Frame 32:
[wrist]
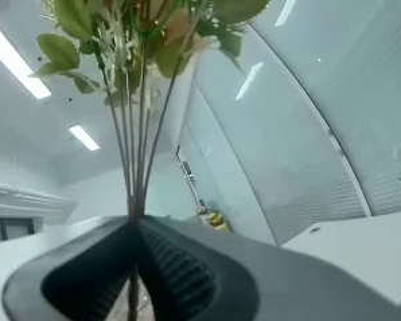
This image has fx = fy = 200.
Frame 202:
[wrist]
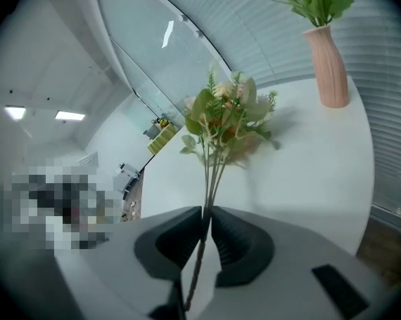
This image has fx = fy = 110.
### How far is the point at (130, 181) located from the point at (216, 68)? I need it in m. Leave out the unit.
4.28

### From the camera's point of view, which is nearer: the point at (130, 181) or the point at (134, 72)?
point at (134, 72)

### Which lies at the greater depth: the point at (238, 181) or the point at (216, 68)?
point at (216, 68)

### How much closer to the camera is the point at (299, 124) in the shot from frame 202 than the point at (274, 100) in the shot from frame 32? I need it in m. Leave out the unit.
1.00

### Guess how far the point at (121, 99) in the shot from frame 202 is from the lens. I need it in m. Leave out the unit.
2.86

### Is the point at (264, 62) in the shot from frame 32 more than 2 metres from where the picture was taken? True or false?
false

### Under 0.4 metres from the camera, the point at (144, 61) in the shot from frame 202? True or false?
false

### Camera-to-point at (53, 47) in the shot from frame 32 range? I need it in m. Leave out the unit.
0.08

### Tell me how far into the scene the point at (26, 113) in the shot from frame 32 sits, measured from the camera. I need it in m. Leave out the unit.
2.33

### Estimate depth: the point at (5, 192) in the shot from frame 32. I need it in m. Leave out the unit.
1.92

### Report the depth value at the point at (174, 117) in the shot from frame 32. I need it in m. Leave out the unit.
3.51

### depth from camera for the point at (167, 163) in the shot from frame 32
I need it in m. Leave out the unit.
4.63

